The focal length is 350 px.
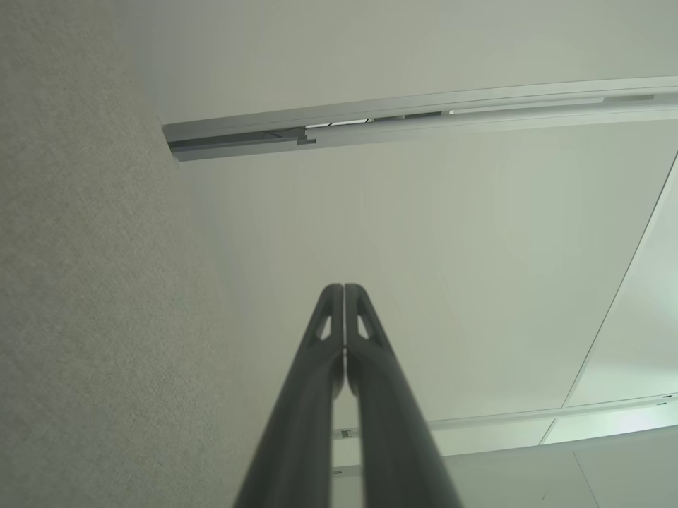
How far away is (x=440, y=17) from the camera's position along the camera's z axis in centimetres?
54.3

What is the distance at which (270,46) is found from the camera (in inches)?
21.75

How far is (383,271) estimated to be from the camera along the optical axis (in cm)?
80.5

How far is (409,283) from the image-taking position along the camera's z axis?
2.708 feet

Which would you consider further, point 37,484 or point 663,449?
point 663,449

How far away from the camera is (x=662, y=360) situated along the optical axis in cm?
99.0

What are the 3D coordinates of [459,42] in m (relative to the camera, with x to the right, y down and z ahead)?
(0.196, -0.345, 0.565)

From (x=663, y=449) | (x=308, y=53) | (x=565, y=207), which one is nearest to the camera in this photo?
(x=308, y=53)

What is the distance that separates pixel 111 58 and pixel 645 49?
0.793 m

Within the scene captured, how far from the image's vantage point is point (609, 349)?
3.122 ft

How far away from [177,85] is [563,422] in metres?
1.463

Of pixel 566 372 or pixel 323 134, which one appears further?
pixel 566 372

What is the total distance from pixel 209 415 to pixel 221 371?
0.190 feet

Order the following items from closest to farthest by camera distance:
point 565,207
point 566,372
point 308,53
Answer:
1. point 308,53
2. point 565,207
3. point 566,372

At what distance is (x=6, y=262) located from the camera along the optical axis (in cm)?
15.5

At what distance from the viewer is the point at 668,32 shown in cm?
55.2

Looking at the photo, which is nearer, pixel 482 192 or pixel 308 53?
pixel 308 53

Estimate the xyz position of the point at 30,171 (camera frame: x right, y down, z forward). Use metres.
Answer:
(-0.156, -0.042, 0.175)

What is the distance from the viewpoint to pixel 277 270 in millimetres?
792

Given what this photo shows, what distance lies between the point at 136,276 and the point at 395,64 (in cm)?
52.2

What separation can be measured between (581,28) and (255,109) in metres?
0.557

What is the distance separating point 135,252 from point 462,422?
3.793 ft

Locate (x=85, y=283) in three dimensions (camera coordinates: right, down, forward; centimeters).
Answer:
(-14.8, 1.7, 20.3)
